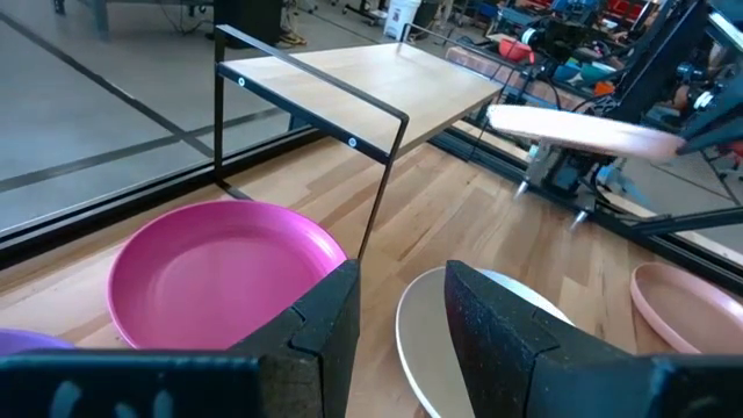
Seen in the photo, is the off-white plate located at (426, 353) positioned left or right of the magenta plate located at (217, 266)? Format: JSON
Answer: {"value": "right"}
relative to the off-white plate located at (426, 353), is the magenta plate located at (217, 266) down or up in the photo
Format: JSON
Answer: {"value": "up"}
